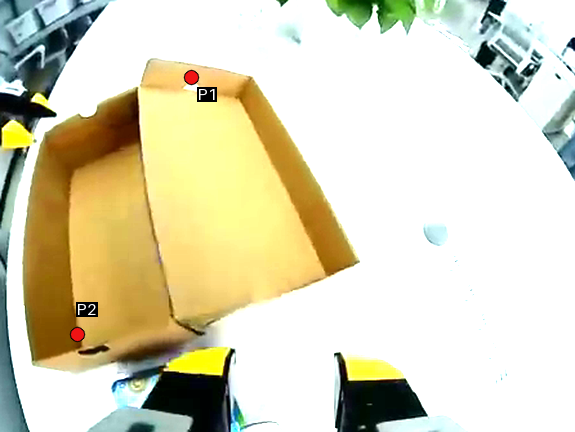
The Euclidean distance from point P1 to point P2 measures 0.346 m.
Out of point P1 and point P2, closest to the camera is point P2.
